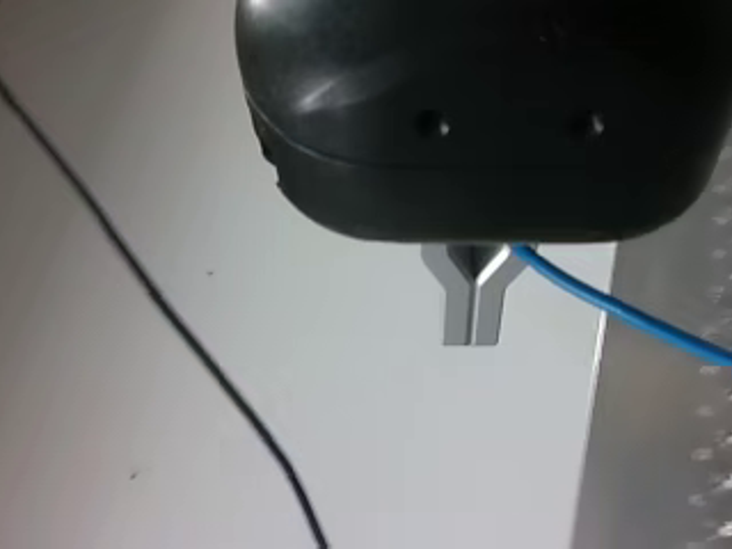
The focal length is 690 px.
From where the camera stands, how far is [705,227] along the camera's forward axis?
13.29 inches

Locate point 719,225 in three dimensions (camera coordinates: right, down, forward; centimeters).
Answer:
(17.5, -2.5, 33.5)

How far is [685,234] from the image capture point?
0.34m

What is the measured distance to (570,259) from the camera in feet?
1.21

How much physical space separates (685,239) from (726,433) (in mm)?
99

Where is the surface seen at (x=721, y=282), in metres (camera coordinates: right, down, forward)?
(0.170, 0.004, 0.322)

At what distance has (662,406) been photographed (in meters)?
0.31

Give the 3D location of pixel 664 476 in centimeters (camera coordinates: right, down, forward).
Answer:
(13.1, 8.9, 29.6)

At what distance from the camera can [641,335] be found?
32.8 cm

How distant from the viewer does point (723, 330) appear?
31.2 centimetres

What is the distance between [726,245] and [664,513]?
5.21 inches

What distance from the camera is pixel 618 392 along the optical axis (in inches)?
12.60

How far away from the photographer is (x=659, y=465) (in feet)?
0.98

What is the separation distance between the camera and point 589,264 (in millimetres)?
364
